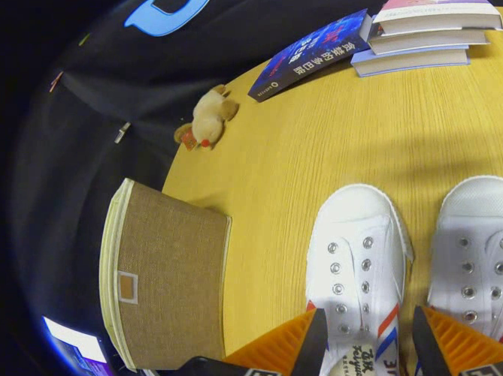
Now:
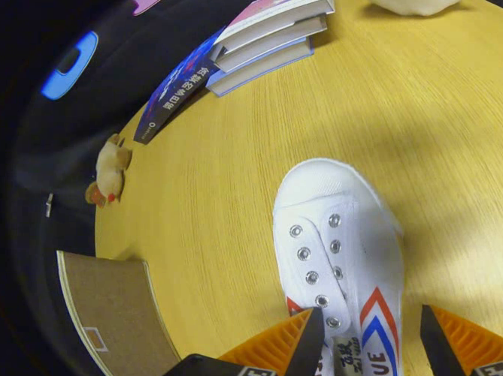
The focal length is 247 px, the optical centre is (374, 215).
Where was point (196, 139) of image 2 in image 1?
[327, 112]
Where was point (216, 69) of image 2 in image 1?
[365, 48]
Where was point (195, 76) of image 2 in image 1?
[338, 49]
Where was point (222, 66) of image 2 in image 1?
[373, 47]
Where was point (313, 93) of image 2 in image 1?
[474, 103]
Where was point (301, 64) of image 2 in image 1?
[458, 70]
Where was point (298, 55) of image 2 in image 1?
[454, 60]
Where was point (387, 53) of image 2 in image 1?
out of view
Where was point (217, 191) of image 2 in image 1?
[347, 171]
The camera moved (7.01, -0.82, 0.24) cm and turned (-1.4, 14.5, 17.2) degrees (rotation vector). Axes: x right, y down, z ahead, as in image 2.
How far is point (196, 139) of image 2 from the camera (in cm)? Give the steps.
In image 1: (327, 112)
Lens distortion: too large to triangulate
Estimated depth ≈ 27.1 cm
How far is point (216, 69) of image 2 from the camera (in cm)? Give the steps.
In image 1: (365, 48)
Lens distortion: too large to triangulate
Estimated depth ≈ 24.8 cm
